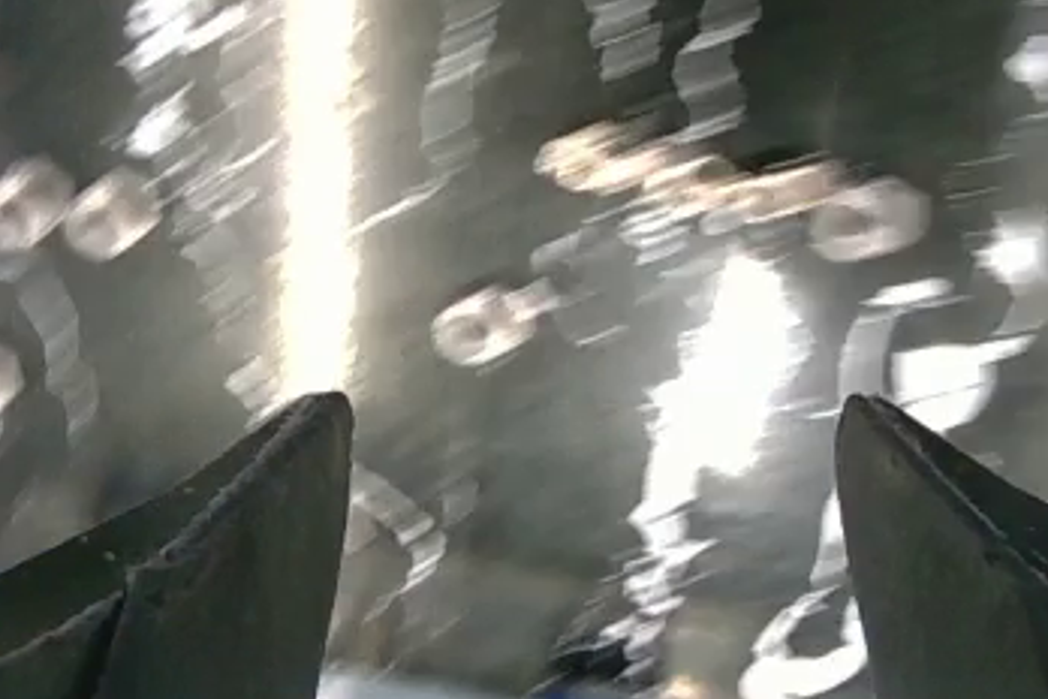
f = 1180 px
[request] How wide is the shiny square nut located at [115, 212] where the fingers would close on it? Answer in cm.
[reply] ~1.4 cm
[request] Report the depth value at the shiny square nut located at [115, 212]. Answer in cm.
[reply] ~22.8 cm
